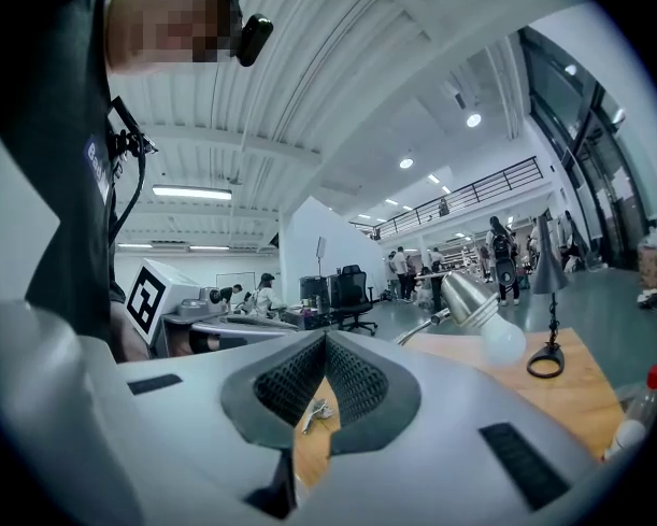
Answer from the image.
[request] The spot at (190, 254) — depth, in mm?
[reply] 3752 mm.
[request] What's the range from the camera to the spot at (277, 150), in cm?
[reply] 161.7 cm.
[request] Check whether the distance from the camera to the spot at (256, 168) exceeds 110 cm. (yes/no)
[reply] Yes.
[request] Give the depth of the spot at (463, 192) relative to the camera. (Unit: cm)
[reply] 416.7 cm.
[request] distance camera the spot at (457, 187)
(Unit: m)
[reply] 4.399 m.
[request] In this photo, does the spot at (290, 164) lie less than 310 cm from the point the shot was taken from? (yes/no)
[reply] Yes.
